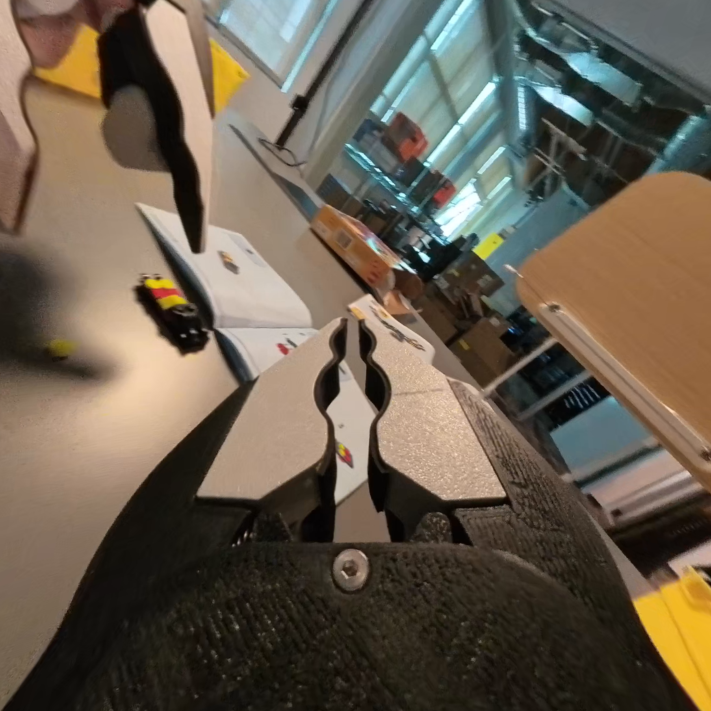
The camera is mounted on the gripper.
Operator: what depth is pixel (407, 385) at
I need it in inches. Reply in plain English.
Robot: Around 3.7 inches.
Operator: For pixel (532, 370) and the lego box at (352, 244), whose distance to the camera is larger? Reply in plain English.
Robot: Pixel (532, 370) is further.
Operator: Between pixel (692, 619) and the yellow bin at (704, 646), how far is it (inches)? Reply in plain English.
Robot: approx 0.7 inches
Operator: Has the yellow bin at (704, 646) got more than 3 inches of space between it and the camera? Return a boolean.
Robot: true
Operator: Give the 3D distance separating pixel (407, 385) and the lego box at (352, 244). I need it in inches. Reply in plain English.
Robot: Close to 17.3 inches.
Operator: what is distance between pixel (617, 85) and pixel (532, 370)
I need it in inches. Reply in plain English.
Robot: About 130.4 inches.
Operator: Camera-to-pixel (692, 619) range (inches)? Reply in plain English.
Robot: It's roughly 7.9 inches from the lens.
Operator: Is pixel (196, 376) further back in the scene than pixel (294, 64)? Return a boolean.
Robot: false
